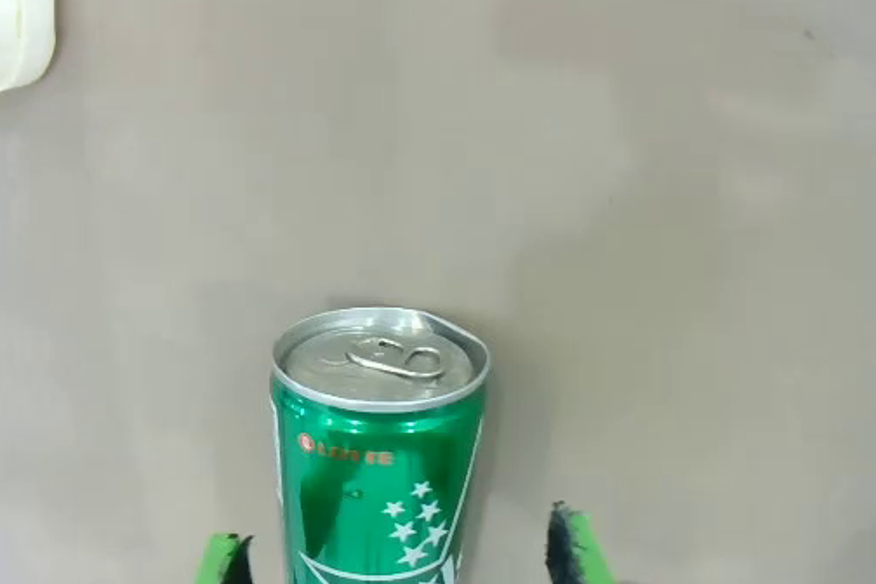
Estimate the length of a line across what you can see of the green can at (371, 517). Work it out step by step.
True size ≈ 4.7 cm
Endpoints: (282, 505), (461, 530)
Size in pixels = √((461 - 282)² + (530 - 505)²) = 181 px
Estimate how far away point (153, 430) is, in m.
0.223
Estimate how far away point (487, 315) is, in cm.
16.8
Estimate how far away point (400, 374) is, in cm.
14.8
